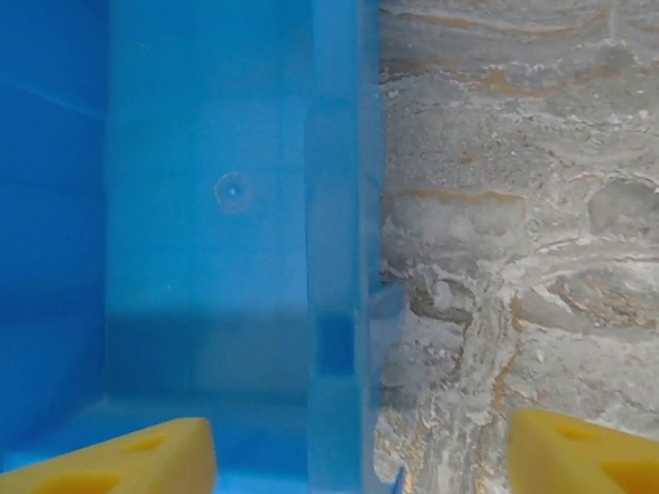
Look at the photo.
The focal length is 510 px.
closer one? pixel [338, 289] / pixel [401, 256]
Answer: pixel [338, 289]
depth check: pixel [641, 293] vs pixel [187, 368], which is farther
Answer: pixel [187, 368]
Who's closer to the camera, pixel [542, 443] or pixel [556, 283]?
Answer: pixel [542, 443]
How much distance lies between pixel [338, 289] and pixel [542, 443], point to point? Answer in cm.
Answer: 4.6
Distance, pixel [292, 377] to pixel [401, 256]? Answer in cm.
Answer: 6.9
